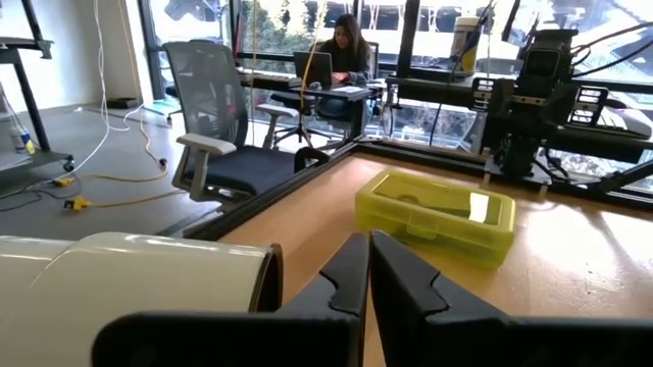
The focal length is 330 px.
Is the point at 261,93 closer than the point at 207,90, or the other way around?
the point at 207,90

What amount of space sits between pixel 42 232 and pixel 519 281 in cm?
248.7

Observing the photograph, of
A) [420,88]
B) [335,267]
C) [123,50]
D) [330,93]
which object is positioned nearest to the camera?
[335,267]

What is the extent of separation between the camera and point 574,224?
0.541 meters

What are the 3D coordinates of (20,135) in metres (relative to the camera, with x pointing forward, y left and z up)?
(2.722, 2.569, 0.434)

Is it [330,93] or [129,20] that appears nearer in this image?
[330,93]

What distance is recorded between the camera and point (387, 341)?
7.9 centimetres

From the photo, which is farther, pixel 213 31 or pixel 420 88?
pixel 213 31

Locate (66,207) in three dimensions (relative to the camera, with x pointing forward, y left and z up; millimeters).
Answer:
(2231, 1793, -138)

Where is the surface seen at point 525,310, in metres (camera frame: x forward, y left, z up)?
(0.355, -0.213, -0.134)

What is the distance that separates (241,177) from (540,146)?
3.858 ft

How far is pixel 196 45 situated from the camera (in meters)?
1.662

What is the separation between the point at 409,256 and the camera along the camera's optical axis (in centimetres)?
8.2

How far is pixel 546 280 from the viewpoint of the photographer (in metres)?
0.405

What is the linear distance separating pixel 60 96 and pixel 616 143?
5.488m

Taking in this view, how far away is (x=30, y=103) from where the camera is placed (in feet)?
8.532

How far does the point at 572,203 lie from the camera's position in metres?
0.623

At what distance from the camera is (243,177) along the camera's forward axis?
4.905ft

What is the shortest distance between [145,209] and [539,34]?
94.56 inches

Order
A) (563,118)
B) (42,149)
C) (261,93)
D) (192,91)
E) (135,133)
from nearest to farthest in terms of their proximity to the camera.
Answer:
(563,118) → (192,91) → (261,93) → (42,149) → (135,133)

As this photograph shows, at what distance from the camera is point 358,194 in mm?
482

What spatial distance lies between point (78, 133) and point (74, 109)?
3.993 feet

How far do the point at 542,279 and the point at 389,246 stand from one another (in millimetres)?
414
